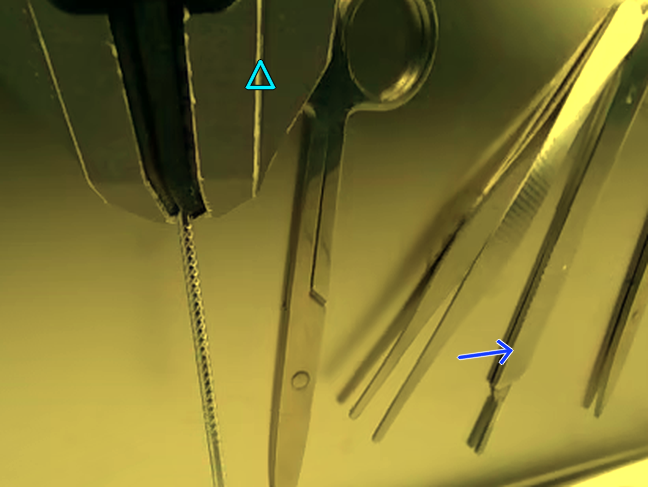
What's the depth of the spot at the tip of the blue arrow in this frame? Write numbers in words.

Eighteen centimetres

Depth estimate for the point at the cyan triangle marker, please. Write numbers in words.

Six centimetres

